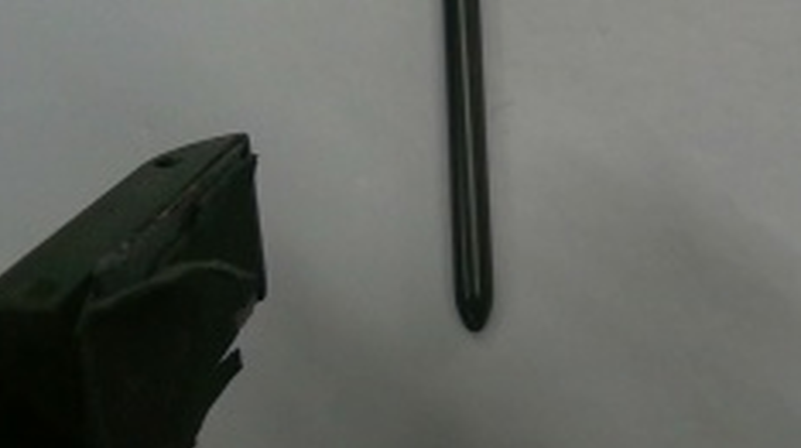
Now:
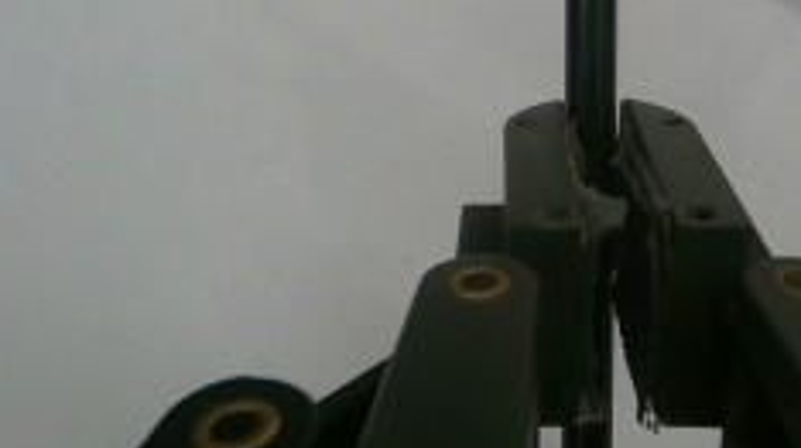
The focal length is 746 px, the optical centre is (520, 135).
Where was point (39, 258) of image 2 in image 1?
out of view
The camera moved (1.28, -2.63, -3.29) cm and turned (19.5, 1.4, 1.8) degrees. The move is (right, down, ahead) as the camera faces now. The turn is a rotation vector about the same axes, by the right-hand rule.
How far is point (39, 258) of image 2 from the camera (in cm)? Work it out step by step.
In image 1: out of view, so can't triangulate
Depth by eye: about 19.7 cm
